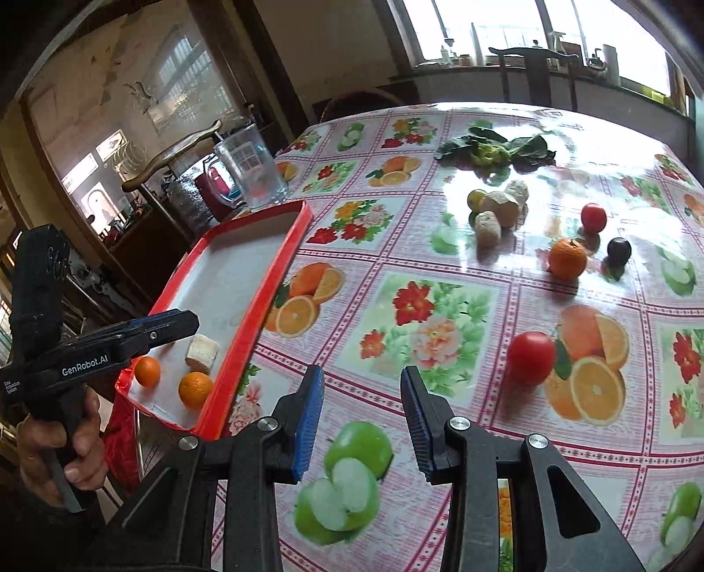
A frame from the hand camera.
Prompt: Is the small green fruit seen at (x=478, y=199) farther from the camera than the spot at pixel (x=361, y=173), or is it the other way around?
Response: I think the spot at pixel (x=361, y=173).

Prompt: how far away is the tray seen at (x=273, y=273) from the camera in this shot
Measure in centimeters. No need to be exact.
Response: It's roughly 25 cm from the lens.

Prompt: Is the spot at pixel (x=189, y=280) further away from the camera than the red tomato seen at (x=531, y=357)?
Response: yes

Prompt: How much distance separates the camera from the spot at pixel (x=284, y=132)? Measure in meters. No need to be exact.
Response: Close to 1.50 m.

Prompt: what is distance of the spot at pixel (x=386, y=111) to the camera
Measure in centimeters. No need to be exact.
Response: About 45 cm from the camera.

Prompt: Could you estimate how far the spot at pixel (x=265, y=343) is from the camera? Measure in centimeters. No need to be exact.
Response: 23 cm or so.

